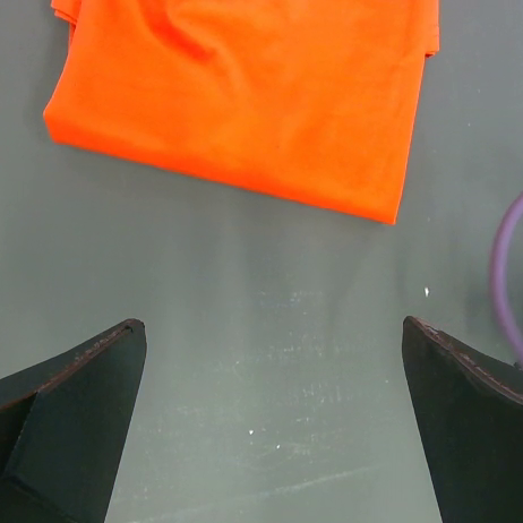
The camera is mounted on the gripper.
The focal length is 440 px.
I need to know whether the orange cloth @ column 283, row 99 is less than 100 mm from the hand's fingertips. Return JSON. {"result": false}
